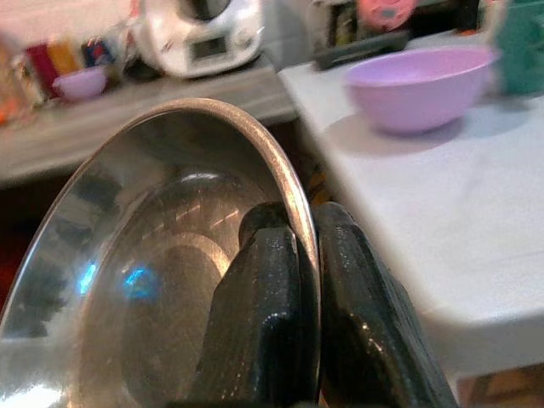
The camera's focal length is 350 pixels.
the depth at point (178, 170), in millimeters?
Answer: 164
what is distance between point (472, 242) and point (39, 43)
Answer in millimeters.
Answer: 1184
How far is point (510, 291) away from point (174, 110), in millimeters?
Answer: 187
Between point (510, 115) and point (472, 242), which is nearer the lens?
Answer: point (472, 242)
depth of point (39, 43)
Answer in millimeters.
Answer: 968
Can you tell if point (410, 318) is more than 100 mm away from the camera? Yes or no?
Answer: No
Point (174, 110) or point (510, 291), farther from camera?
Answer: point (510, 291)
